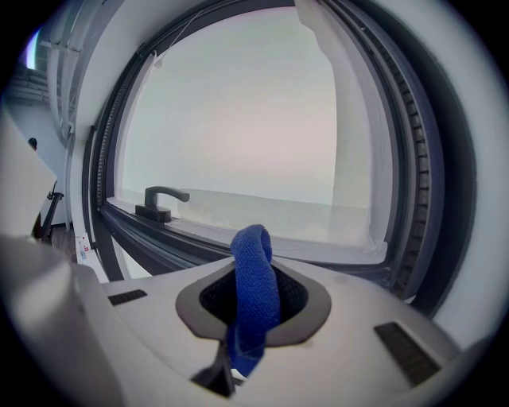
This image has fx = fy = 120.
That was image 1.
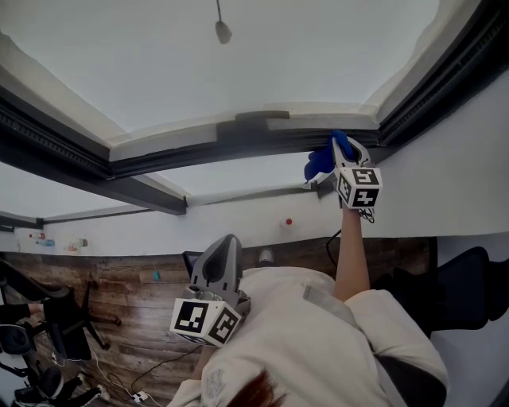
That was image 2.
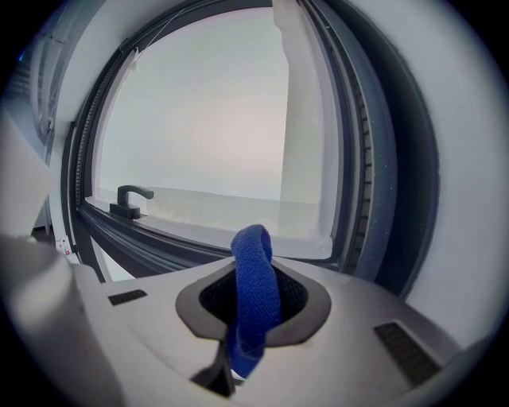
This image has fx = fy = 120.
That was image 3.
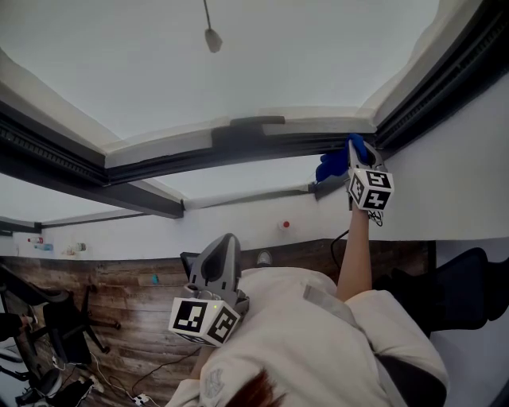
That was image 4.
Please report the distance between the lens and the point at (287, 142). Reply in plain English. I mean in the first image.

The point at (287, 142) has a depth from the camera of 147 millimetres.

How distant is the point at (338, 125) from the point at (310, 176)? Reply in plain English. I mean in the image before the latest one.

The distance from the point at (310, 176) to the point at (338, 125) is 70 millimetres.

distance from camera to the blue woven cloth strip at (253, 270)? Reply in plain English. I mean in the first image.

Relative to the camera, the blue woven cloth strip at (253, 270) sits at a depth of 70 millimetres.

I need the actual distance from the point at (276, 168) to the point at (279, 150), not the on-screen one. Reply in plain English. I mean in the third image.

Straight-line distance, the point at (276, 168) to the point at (279, 150): 24 millimetres.

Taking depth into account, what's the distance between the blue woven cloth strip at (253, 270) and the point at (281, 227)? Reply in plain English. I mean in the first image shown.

Straight-line distance, the blue woven cloth strip at (253, 270) to the point at (281, 227): 95 millimetres.

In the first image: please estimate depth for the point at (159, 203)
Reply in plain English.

Along the camera's viewing axis, the point at (159, 203) is 225 millimetres out.

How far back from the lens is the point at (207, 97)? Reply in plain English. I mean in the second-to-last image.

By my estimate, the point at (207, 97) is 159 millimetres from the camera.

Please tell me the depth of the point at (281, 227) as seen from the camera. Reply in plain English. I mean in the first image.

From the lens, the point at (281, 227) is about 158 millimetres away.

